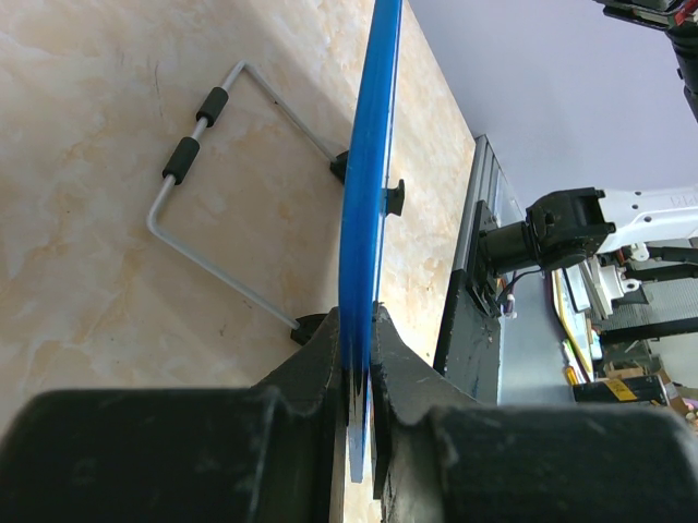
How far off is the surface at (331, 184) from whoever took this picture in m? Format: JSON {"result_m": 0.335}
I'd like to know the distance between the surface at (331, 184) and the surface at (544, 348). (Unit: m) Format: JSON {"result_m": 0.581}
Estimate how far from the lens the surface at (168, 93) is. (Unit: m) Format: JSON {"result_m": 0.227}
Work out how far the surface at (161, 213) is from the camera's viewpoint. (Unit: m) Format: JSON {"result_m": 0.206}
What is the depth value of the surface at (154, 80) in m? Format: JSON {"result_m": 0.221}
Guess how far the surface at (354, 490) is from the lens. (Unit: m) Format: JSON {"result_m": 0.266}
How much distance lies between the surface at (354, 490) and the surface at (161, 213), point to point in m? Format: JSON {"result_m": 0.202}
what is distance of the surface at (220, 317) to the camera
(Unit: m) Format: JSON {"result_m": 0.218}
